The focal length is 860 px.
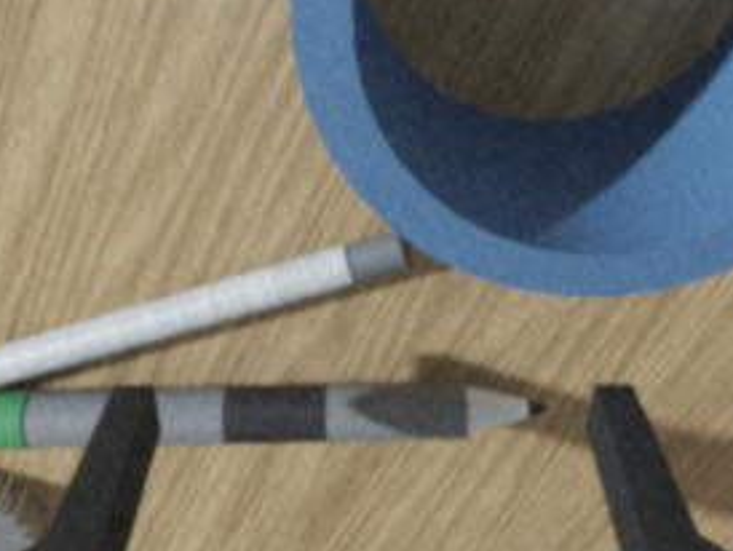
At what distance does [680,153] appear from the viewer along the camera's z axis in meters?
0.15

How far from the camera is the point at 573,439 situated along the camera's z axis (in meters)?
0.23

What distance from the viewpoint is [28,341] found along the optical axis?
20.0cm

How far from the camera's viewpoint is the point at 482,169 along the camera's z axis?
0.15 metres

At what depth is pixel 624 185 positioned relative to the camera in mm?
148

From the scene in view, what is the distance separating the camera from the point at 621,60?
0.538 feet

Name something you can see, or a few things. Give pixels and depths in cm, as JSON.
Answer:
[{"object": "marker", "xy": [252, 413], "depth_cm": 20.4}, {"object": "pen", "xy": [167, 316], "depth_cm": 19.1}]
